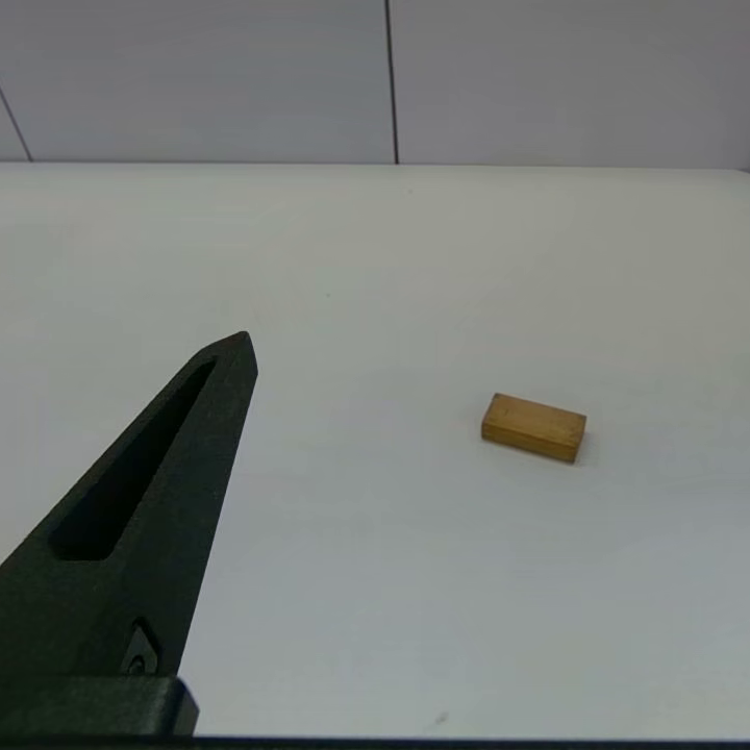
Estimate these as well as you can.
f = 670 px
Input: Is the rectangular slab seen at [532, 426] more than 1cm in width?
Output: Yes
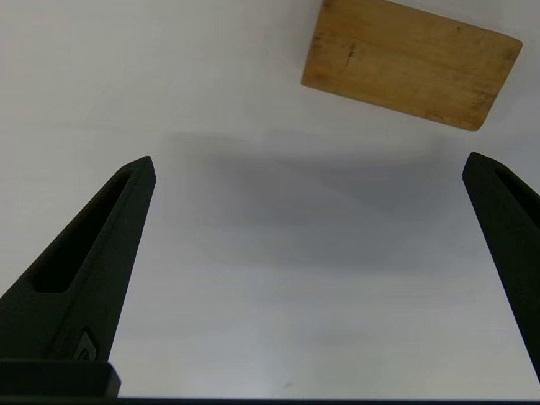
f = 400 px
Input: Is the rectangular building block seen at [410, 58] more than 2.2cm in width?
Output: Yes
